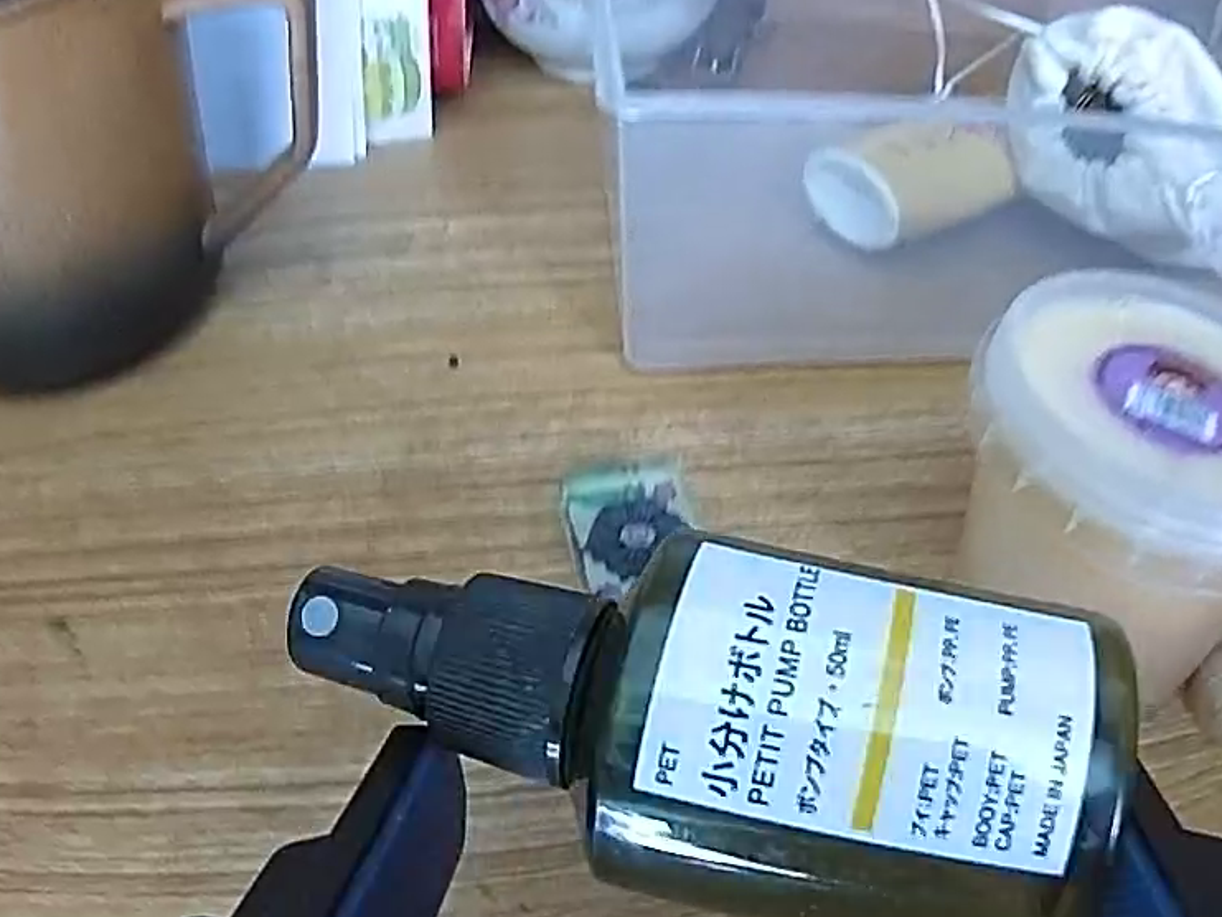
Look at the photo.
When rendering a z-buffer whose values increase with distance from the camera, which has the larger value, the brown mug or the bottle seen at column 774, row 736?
the brown mug
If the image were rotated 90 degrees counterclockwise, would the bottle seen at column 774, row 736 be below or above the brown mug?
above
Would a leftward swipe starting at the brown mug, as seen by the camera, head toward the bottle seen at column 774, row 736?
no
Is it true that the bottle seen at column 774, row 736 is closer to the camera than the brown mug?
yes
